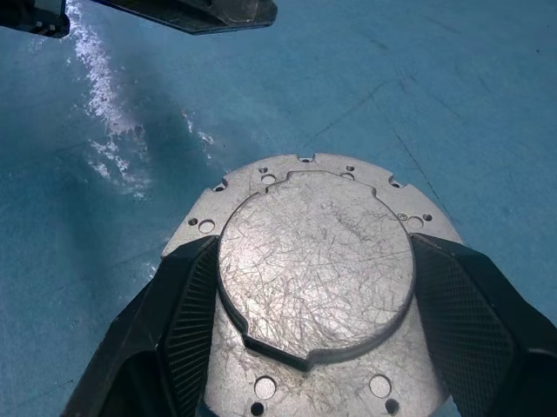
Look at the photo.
Euclidean the surface at (x=280, y=390)–the surface at (x=297, y=187) ... 58 millimetres
distance from camera to the surface at (x=297, y=187) ... 110 millimetres
depth order the surface at (x=280, y=390) vs the surface at (x=467, y=95) - farther ... The surface at (x=467, y=95)
the surface at (x=288, y=377) z-depth ... 79 millimetres
viewer distance to the surface at (x=301, y=121) ... 189 millimetres
the surface at (x=21, y=202)/the surface at (x=332, y=36) farther from lens ... The surface at (x=332, y=36)
estimated 3D distance, the surface at (x=288, y=377) to the surface at (x=21, y=202) ... 144 millimetres
straight-line distance the surface at (x=301, y=121) to the surface at (x=467, y=95) ... 108 millimetres
